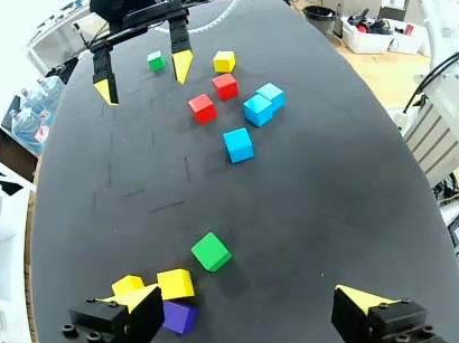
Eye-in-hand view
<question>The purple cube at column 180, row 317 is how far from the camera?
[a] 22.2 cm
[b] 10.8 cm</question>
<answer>a</answer>
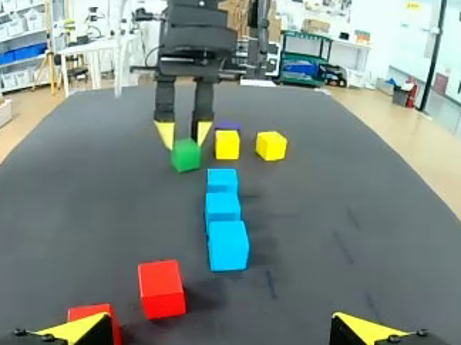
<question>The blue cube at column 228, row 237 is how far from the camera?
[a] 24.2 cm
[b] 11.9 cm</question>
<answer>a</answer>
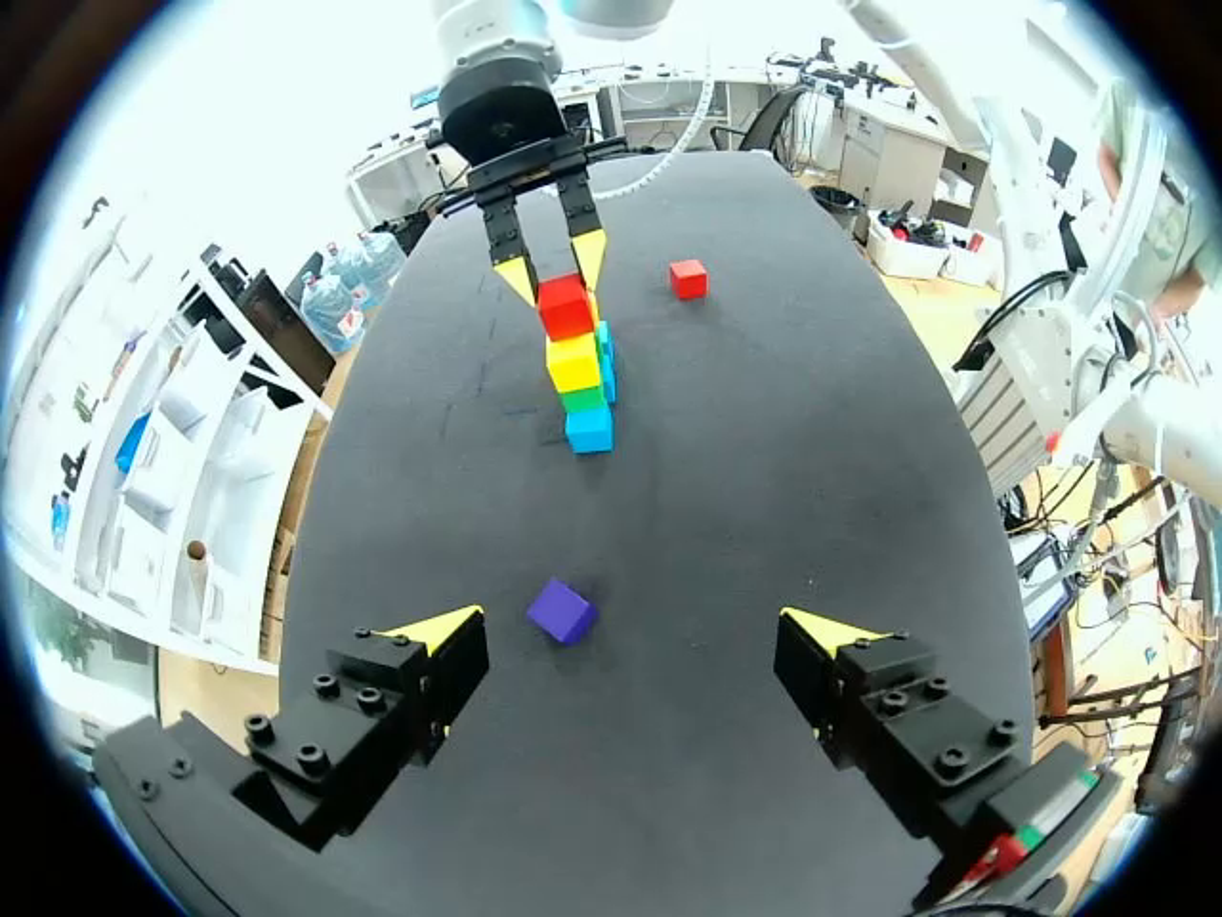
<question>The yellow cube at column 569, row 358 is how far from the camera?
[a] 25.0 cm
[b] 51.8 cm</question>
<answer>a</answer>
